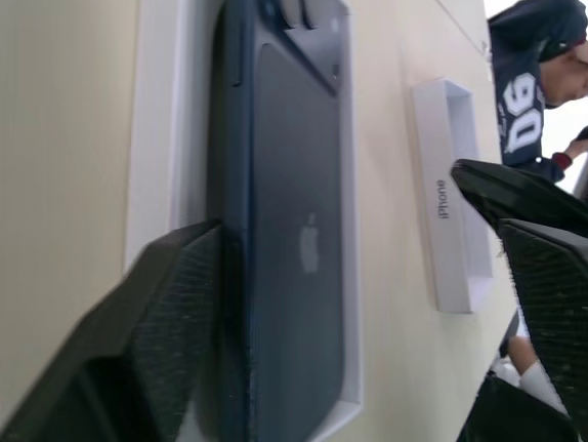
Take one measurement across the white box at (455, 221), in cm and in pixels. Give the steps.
True size ~ 19.1 cm
Endpoints: (438, 79), (467, 312)
Apparent size = sqrt((467 - 438)**2 + (312 - 79)**2) = 235 px
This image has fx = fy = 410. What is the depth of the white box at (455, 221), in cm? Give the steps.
Depth = focal length * true size / apparent size = 410 * 19.1 / 235 = 33.3 cm
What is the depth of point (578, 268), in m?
0.069
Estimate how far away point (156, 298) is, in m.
0.062
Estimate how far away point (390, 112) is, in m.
0.296
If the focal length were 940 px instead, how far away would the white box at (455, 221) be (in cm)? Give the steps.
Depth = focal length * true size / apparent size = 940 * 19.1 / 235 = 76.4 cm
